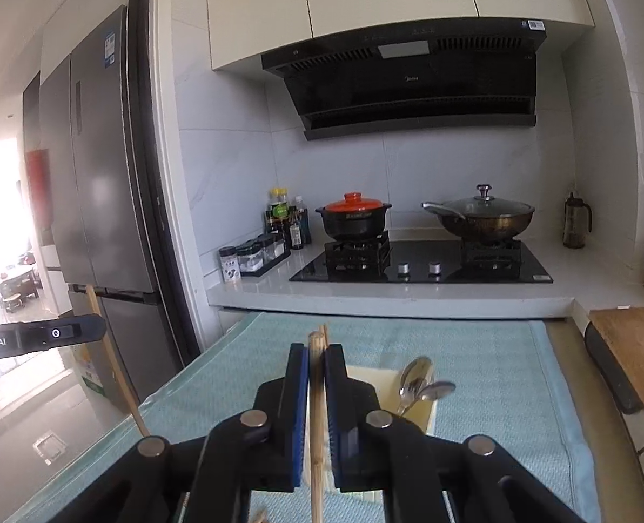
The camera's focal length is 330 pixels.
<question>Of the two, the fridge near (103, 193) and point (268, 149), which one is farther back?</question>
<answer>point (268, 149)</answer>
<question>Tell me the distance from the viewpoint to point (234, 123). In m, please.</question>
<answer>1.11 m</answer>
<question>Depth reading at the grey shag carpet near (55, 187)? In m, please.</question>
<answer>not in the image</answer>
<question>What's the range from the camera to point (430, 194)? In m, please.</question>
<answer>1.22 m</answer>
